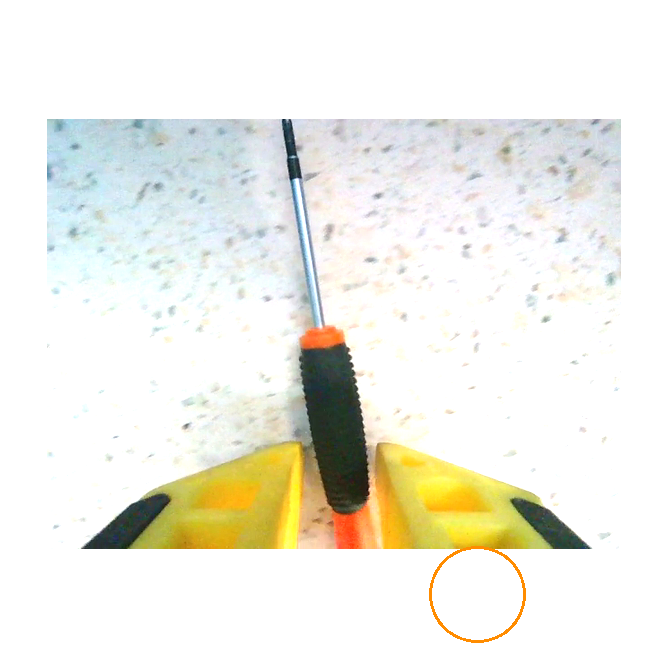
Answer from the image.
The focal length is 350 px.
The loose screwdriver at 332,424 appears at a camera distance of 80 mm.
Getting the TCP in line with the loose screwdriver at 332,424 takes 1 mm to the left and 18 mm up.
